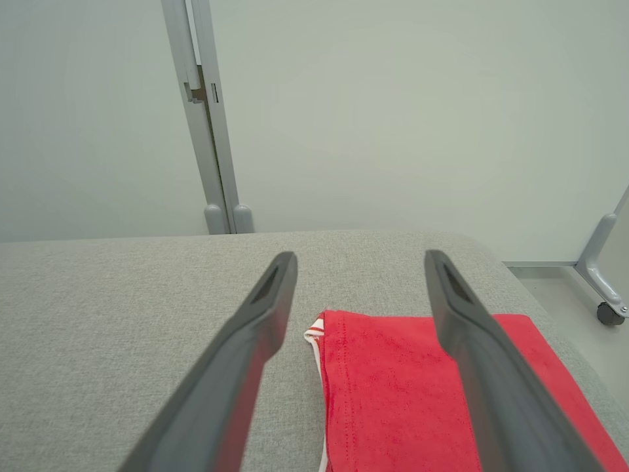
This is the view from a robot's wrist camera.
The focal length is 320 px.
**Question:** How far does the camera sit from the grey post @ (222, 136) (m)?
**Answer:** About 0.698 metres from the camera.

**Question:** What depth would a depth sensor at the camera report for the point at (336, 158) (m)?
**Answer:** Somewhere near 0.714 metres.

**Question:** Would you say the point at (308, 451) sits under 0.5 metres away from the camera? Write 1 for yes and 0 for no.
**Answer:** 1

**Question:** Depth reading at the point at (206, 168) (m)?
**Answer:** That's 0.739 metres.

